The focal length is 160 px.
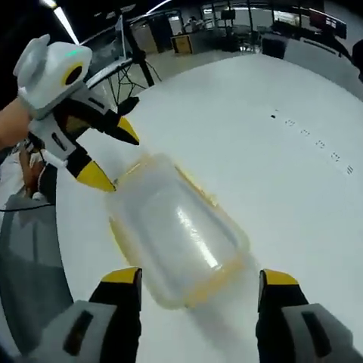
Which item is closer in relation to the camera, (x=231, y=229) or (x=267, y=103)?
(x=231, y=229)

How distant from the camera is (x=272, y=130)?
27.9cm

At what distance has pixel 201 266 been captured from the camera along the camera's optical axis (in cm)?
18.8

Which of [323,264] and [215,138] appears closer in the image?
[323,264]

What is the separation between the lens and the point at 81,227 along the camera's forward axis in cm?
28.4

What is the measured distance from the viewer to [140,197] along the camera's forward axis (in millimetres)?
277

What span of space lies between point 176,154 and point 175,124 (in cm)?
9.7

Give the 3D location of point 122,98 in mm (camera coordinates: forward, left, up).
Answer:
(2322, 1037, 1430)

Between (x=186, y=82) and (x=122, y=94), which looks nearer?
(x=186, y=82)

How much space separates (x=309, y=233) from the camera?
0.529ft

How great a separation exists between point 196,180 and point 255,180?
0.10m

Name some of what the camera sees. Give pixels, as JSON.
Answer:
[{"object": "yellow latch", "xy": [200, 193]}, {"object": "grey chair", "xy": [26, 272]}]

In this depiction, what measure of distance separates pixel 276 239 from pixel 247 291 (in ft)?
0.26

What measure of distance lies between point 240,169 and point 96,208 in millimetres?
289

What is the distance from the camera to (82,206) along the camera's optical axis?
1.043 ft

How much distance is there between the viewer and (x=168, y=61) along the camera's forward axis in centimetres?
326.0

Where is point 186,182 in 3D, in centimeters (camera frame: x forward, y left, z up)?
(26.7, -0.8, -0.1)

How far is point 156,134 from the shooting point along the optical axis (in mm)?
365
